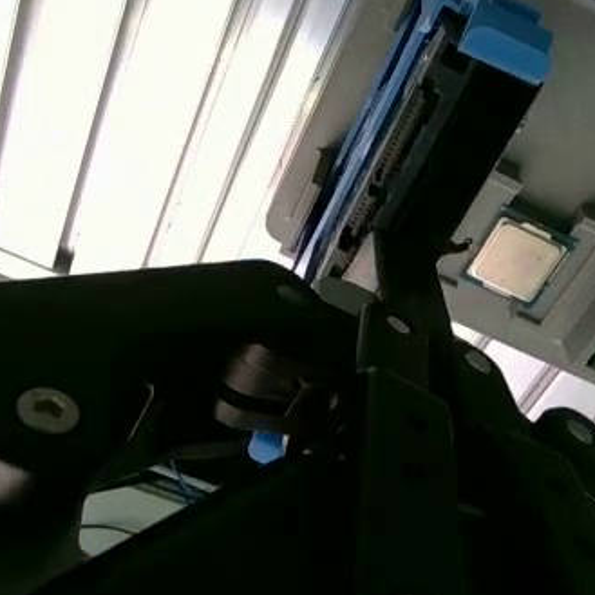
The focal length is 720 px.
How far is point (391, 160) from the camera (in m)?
0.149
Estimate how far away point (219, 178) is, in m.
0.312
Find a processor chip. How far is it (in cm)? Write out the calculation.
Location: (519, 255)
Edges: (497, 291), (536, 228)
Size in the image = √((536 − 497)² + (291 − 228)²) = 74 px
True size ≈ 3.1 cm
Distance = focal length × true size / size in the image = 720 × 3.1 / 74 = 30.2 cm
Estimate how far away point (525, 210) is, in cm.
29.8
